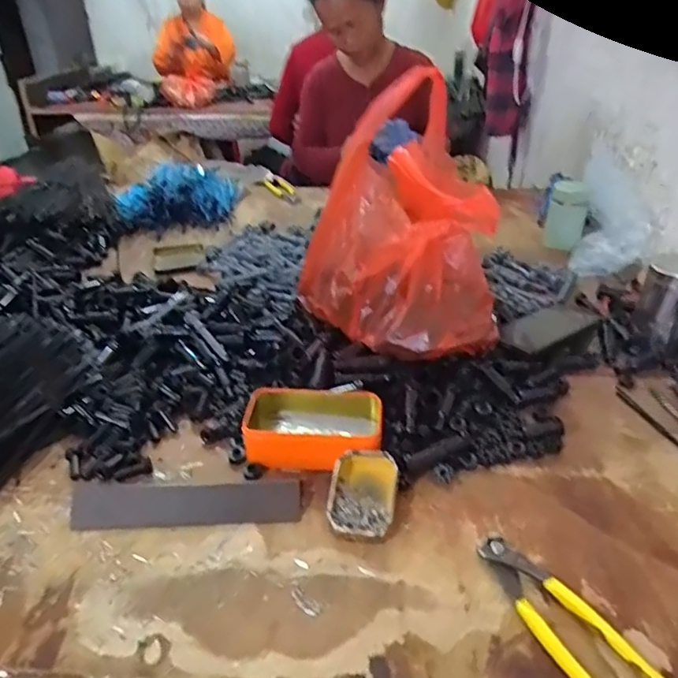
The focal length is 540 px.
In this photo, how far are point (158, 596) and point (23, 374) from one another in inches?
12.73

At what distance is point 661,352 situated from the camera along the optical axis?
2.244 feet

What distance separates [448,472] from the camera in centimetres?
54.9

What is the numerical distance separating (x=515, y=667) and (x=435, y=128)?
51.8cm

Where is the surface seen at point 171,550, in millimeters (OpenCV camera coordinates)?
(-153, 194, 493)

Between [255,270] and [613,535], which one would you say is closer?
[613,535]

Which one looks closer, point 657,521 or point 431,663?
point 431,663

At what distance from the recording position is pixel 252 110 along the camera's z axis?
2.27 meters

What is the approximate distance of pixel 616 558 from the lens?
470mm

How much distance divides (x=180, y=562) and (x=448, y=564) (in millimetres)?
239

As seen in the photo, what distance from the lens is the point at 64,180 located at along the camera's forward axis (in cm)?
125.0

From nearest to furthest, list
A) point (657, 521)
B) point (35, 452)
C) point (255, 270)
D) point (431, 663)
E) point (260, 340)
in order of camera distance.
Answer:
point (431, 663) → point (657, 521) → point (35, 452) → point (260, 340) → point (255, 270)

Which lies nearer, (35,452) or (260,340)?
(35,452)

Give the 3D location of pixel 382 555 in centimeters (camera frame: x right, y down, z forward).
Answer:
(4.0, 19.6, 48.7)

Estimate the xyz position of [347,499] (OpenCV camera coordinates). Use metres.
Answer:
(0.008, 0.154, 0.518)

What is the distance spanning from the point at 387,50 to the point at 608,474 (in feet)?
3.90

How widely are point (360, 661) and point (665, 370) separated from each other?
1.682ft

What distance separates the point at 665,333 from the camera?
2.292ft

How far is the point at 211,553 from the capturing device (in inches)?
19.38

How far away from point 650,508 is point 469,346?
0.846 ft

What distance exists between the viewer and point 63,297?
826 mm

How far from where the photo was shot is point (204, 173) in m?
1.24

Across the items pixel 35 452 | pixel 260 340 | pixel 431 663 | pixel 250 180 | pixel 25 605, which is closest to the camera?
pixel 431 663
